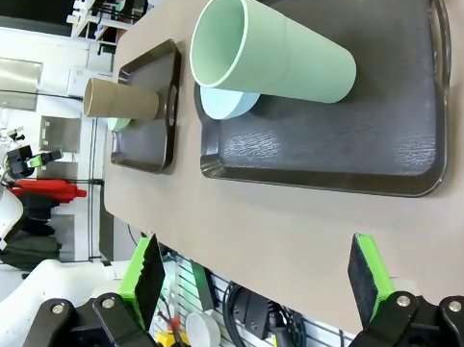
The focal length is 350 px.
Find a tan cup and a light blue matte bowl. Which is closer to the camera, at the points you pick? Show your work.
Tan cup: pixel (108, 98), depth: about 66.9 cm
Light blue matte bowl: pixel (221, 105), depth: about 46.5 cm
Comparison: 46.5 < 66.9
Answer: light blue matte bowl
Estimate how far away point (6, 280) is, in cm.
302.2
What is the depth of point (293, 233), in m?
0.42
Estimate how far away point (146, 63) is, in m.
0.83
